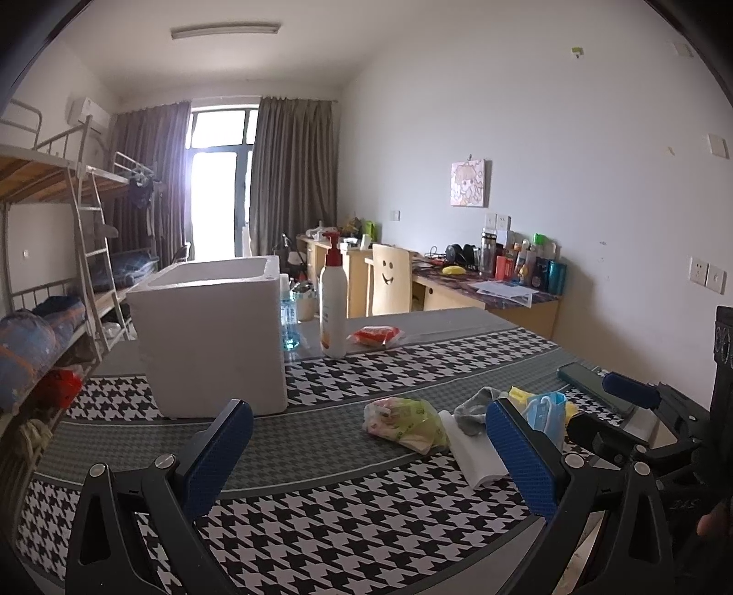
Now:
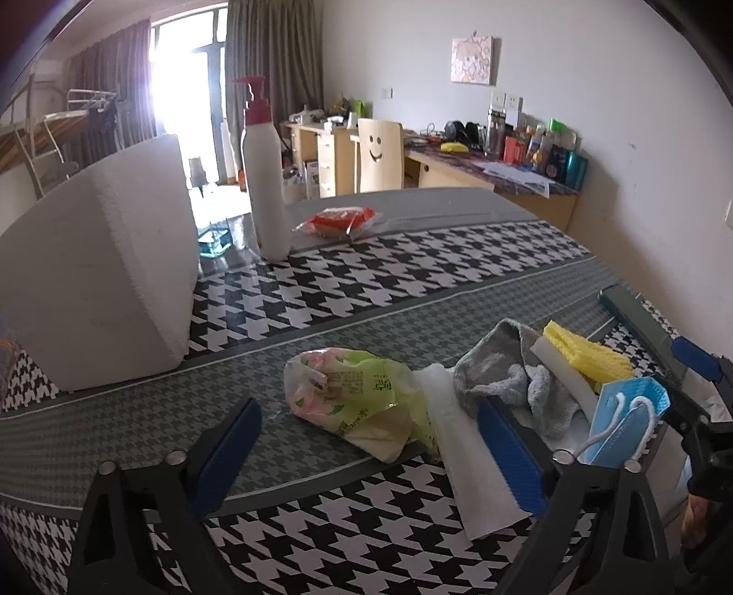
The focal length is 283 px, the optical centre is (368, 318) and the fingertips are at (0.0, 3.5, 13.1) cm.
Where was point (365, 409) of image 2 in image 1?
[411, 423]
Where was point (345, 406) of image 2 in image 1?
[400, 426]
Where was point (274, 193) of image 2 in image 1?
[341, 313]
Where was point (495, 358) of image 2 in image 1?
[477, 407]
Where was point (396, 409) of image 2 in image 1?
[427, 422]
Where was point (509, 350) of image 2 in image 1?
[486, 403]
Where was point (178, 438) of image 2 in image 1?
[291, 448]
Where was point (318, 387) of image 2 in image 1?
[385, 416]
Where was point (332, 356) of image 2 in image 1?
[392, 400]
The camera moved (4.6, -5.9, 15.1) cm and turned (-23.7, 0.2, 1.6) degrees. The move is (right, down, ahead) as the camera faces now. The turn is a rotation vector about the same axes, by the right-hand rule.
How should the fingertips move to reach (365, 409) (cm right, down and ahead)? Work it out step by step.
Same point in image 1: (411, 423)
Lens distortion: too large to triangulate
Depth: about 14.0 cm
Right of the camera = (x - centre x) * depth / focal length = (365 - 368) * 14.0 / 283 = -0.1 cm
Down from the camera = (y - centre y) * depth / focal length = (409 - 318) * 14.0 / 283 = 4.5 cm
Offset = (right, down, depth) - fingertips = (-0.1, 4.5, 14.0) - (0.0, 3.5, 13.1) = (-0.1, 1.0, 0.9) cm
Between the fingers? maybe
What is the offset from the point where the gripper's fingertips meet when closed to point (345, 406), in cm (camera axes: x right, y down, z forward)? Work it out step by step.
Same point in image 1: (400, 426)
Lens distortion: small
Without the rotation = (400, 426) rotated by (23.7, -0.2, -1.6) degrees = (398, 303)
Disparity in y = 303 - 406 = -103 px
Pixels from centre = 303 - 318 = -15 px
Depth = (focal length * move down - pixels from centre * move ahead) / disparity = (283 * (-5.9) - (-15) * 15.1) / (-103) = (-1669.7 - (-226.5)) / (-103) = -1443.2 / (-103) = 14.0 cm
Right of the camera: about -1.2 cm
Down from the camera: about 4.5 cm
Offset = (right, down, depth) - fingertips = (-1.2, 4.5, 14.0) - (0.0, 3.5, 13.1) = (-1.2, 1.0, 0.9) cm
Between the fingers? maybe
